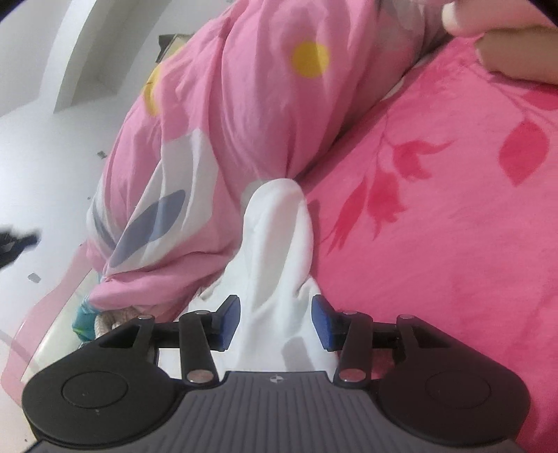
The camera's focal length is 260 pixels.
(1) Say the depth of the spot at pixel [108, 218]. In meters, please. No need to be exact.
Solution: 0.45 meters
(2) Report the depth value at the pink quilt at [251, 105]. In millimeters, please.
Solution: 287 millimeters
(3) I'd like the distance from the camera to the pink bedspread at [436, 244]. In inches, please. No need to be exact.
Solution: 5 inches
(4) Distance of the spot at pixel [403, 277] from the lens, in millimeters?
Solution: 135 millimeters
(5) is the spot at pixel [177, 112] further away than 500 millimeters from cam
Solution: No
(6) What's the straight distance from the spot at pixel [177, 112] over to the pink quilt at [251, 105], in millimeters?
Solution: 130 millimeters
